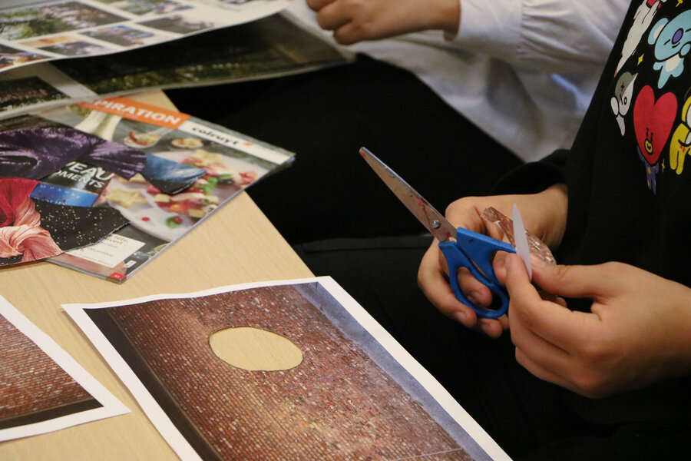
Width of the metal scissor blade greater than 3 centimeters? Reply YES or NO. NO.
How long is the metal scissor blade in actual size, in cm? 9.5
